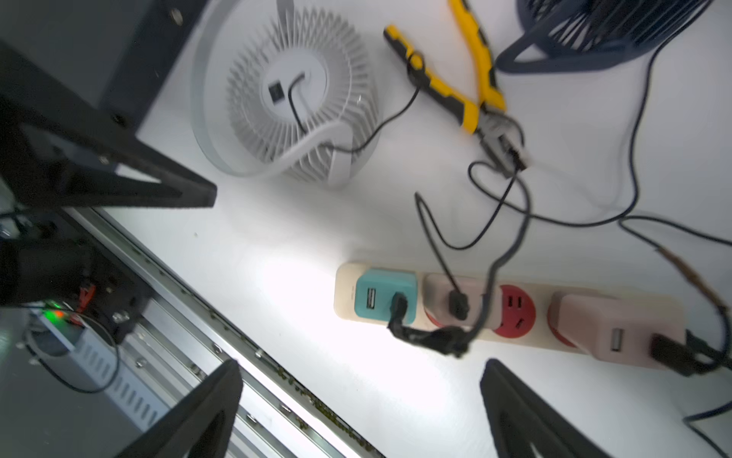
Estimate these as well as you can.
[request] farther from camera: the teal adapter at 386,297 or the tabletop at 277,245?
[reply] Ranking the teal adapter at 386,297 and the tabletop at 277,245 by depth, the farther comes out as the tabletop.
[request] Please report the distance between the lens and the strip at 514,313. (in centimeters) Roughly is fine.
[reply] The strip at 514,313 has a depth from the camera of 19 cm.
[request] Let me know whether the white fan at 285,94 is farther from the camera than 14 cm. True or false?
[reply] true
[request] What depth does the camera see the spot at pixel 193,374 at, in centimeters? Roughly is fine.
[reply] The photo places the spot at pixel 193,374 at a depth of 27 cm.
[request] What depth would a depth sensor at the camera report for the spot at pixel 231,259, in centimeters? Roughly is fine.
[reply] Relative to the camera, the spot at pixel 231,259 sits at a depth of 27 cm.
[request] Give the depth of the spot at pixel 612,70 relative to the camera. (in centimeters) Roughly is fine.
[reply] The camera is separated from the spot at pixel 612,70 by 22 cm.
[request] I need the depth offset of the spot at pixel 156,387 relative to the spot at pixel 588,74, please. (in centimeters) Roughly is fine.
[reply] Behind the spot at pixel 588,74, at a greater camera distance, sits the spot at pixel 156,387, by 5 cm.
